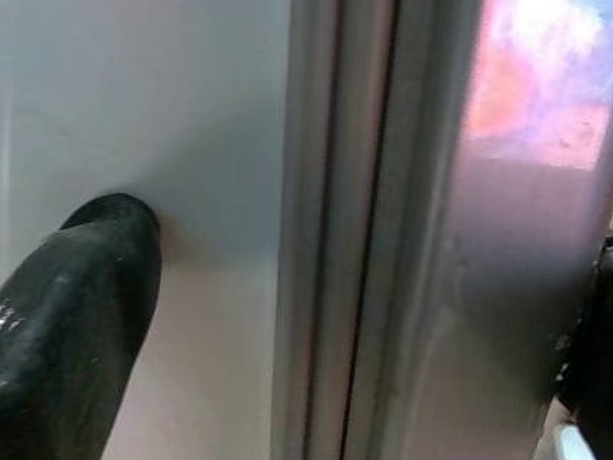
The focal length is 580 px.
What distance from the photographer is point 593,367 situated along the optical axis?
0.280 feet

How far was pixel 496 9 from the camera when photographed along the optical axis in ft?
0.208

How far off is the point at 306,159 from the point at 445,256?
0.075 feet

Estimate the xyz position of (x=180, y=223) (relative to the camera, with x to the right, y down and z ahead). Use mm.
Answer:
(-21, -1, 97)

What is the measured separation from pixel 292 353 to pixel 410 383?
0.068 feet

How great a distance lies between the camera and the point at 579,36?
0.221ft

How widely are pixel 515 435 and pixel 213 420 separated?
2.17 inches

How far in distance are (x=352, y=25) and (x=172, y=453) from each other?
0.094 m

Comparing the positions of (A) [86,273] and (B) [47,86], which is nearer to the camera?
(A) [86,273]

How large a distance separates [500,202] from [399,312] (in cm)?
2.0

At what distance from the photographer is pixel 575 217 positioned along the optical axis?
0.240 ft

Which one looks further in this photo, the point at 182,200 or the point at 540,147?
the point at 182,200

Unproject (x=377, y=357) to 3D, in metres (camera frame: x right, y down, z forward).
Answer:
(0.010, 0.018, 0.084)

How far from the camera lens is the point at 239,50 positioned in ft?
0.274

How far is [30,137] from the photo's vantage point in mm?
101

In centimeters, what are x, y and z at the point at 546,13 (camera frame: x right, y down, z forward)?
(2.7, -2.4, 6.5)

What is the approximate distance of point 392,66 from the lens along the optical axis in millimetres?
70

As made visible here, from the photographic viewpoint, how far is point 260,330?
101 millimetres

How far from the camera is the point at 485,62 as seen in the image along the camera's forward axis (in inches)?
2.57

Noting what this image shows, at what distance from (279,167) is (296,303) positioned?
2.1 centimetres
